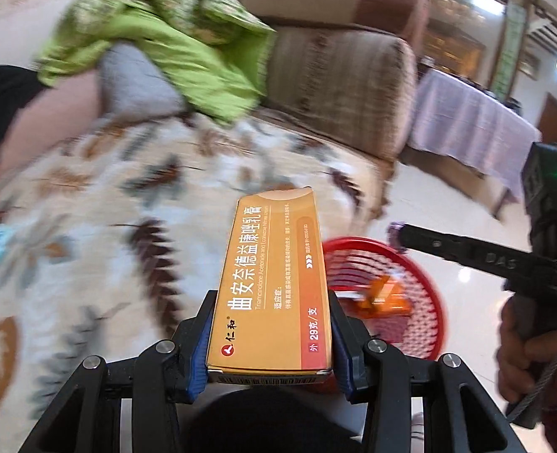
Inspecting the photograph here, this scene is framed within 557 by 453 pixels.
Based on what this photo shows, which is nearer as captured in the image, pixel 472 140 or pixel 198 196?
pixel 198 196

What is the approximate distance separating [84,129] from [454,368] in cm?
86.9

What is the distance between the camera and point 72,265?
0.244m

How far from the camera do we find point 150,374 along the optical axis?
60 millimetres

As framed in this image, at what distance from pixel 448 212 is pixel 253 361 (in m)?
1.661

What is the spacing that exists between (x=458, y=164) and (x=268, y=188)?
2.524 meters

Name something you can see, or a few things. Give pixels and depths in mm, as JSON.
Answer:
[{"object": "orange box", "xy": [273, 286], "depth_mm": 105}, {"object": "red basket", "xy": [424, 286], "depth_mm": 314}]

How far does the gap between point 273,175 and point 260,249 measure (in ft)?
1.145

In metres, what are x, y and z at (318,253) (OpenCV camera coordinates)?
(0.018, 0.012, 0.117)

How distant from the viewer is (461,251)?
0.143 m

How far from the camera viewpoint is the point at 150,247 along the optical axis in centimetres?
29.0

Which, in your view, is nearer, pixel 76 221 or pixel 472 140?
pixel 76 221

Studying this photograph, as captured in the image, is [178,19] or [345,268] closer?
[345,268]

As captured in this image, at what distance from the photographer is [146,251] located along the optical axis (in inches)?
11.19

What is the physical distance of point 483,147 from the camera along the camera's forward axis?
130.5cm

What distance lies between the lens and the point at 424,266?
0.967 metres

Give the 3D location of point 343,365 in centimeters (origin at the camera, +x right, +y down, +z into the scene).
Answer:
(2.2, 4.6, 7.5)

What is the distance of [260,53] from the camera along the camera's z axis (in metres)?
0.678
